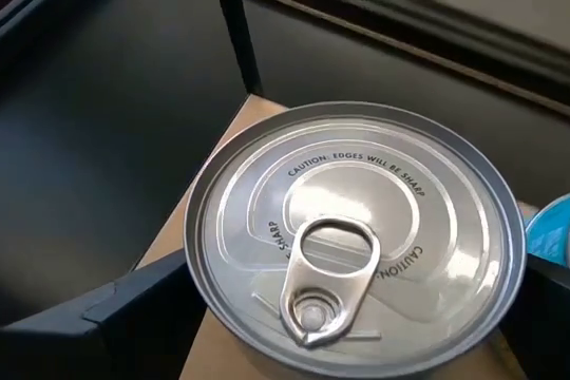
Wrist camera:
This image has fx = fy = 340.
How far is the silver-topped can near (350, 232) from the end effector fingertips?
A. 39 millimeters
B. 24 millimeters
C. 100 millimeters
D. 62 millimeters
B
